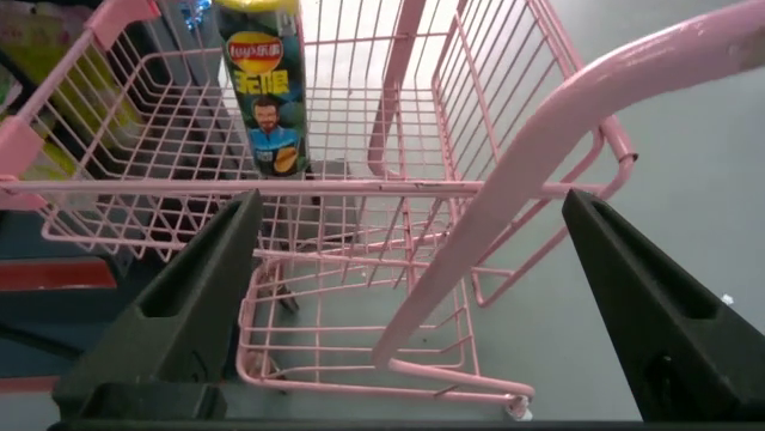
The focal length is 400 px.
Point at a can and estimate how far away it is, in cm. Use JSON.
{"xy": [264, 59], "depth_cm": 32.5}
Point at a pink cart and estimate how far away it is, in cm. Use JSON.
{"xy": [347, 297], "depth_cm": 88.8}
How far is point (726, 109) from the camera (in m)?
1.363
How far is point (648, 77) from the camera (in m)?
0.144
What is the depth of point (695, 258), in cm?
103.4
